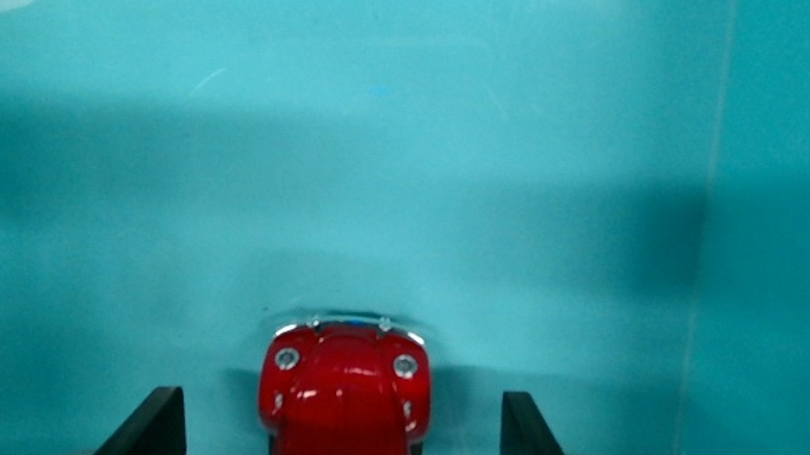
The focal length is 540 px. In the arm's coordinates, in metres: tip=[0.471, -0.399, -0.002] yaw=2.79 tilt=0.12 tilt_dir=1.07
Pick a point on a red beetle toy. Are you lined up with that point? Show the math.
Red beetle toy: at (342, 420)
Going straight down, the gripper lands at: (347, 402)
Offset right in the image ≈ 0.001 m
Offset up in the image ≈ 0.010 m, after correcting for the viewing angle (in raw pixels, the point is below the landing spot)
Image right, in the arm's axes = (cos(yaw), sin(yaw)) = (cos(2.79), sin(2.79)) = (-0.939, 0.344)
Image up, in the arm's axes = (-sin(yaw), cos(yaw)) = (-0.344, -0.939)
Move = offset right · image right + offset up · image up = 0.001 · (-0.939, 0.344) + 0.010 · (-0.344, -0.939) = (-0.004, -0.009) m
New position = tip + move = (0.471, -0.399) + (-0.004, -0.009) = (0.467, -0.408) m
Distance to move = √((-0.004)² + (-0.009)²) = 0.010 m
Lined up (within 0.02 m)? 0.010 < 0.02, so yes
